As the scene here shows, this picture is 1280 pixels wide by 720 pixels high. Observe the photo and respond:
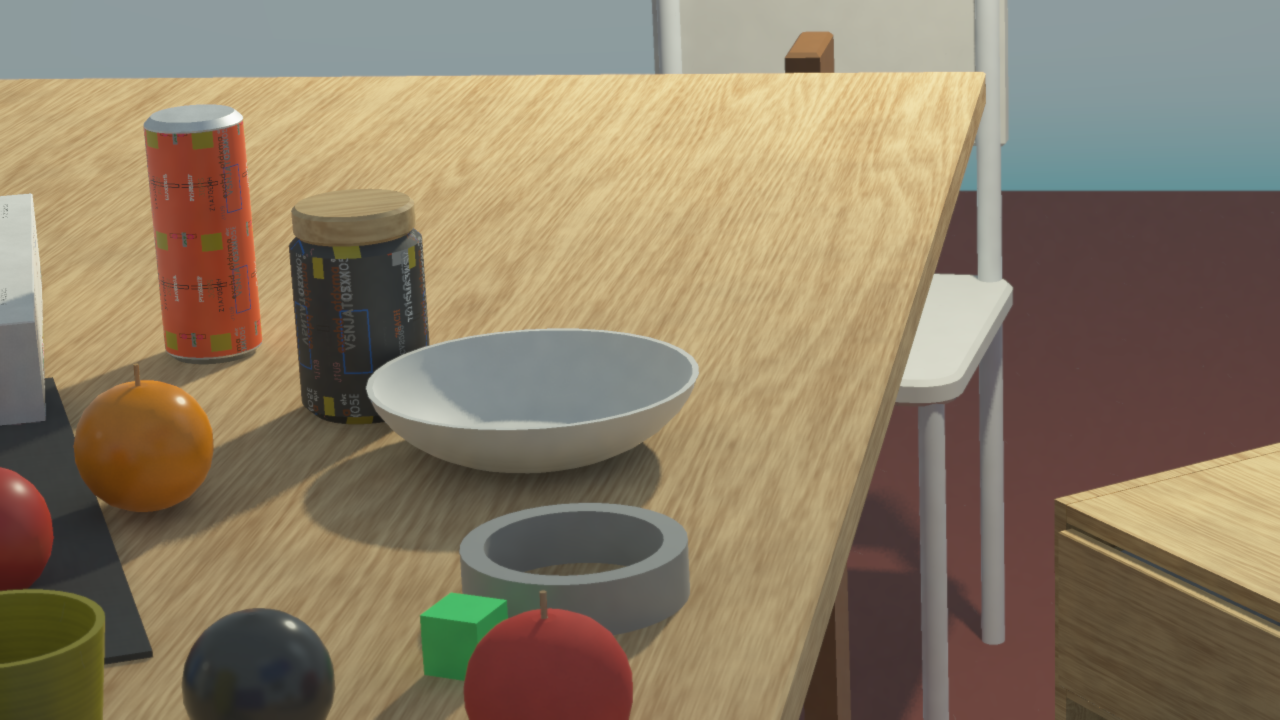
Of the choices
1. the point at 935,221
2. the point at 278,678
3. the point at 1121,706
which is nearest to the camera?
the point at 278,678

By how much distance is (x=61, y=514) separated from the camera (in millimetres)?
1340

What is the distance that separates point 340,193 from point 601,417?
0.178 m

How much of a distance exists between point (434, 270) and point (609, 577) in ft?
1.921

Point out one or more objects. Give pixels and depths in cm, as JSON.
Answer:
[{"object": "jar", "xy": [354, 295], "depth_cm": 143.1}, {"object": "block", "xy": [457, 632], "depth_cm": 113.6}]

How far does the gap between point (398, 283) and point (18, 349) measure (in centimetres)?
19.8

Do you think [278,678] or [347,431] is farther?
[347,431]

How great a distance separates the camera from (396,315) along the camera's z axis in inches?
56.73

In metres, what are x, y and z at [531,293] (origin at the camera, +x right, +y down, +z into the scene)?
(-0.063, -0.039, 1.674)

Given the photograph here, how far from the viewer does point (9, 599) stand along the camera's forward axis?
1.007m

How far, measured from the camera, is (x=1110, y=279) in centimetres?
505.1

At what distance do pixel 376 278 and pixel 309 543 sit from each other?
182 mm

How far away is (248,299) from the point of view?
1.568m

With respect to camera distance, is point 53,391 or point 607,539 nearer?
point 607,539

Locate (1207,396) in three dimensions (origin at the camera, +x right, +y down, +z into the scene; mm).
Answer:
(866, 56, 4410)

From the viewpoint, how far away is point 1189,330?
4741 mm

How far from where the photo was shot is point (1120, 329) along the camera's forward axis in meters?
4.764

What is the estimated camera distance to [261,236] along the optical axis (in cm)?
182.9
